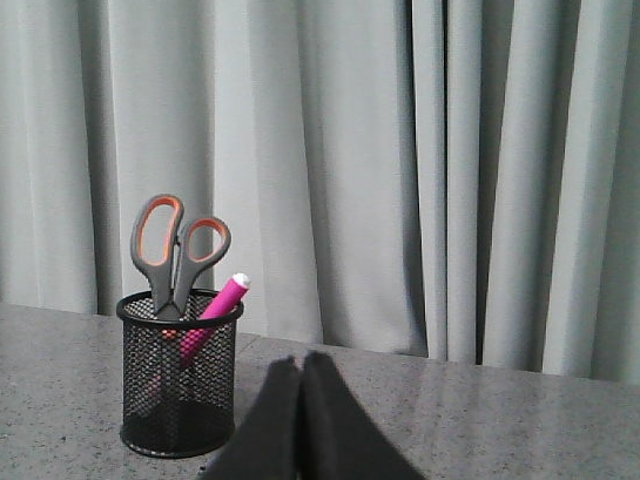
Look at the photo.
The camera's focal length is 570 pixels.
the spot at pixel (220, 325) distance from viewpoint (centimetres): 39
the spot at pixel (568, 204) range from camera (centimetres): 57
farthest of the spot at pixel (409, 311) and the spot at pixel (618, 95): spot at pixel (409, 311)
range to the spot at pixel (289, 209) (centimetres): 62
